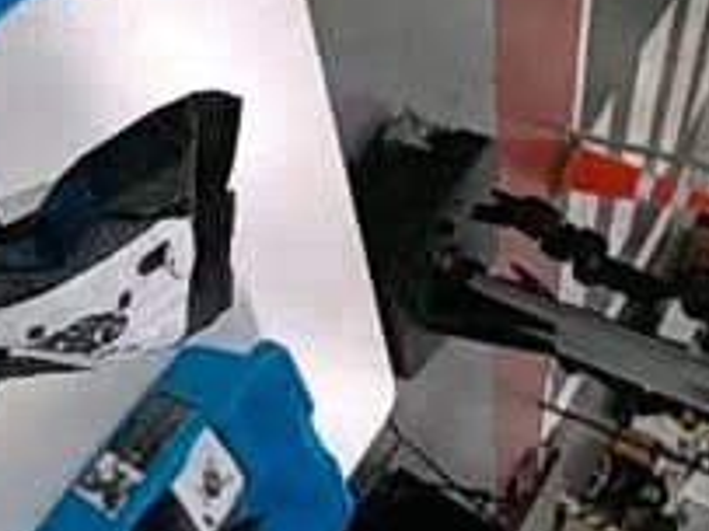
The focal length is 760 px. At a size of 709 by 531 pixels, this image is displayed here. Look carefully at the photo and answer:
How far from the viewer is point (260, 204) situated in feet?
1.865

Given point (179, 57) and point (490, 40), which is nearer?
point (179, 57)

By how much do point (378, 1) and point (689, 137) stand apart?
577.5 cm

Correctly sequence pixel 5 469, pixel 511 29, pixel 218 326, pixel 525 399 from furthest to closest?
pixel 525 399 → pixel 511 29 → pixel 218 326 → pixel 5 469

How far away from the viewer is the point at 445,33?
8.074 feet

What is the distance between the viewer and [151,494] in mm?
446

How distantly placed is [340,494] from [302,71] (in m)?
0.382

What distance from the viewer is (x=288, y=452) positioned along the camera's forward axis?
2.102ft

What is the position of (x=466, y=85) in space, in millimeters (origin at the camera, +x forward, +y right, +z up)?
(2738, 372, 621)

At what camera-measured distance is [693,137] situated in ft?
23.645

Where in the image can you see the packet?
(158, 186)

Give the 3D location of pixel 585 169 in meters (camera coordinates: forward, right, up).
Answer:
(4.090, 1.149, 0.484)

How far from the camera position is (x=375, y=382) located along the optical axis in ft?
2.870

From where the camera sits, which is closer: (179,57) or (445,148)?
(179,57)

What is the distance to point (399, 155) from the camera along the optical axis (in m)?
2.173

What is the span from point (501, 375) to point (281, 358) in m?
4.386

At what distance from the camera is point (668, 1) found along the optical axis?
4797mm

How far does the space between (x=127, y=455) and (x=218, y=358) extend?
0.295 feet
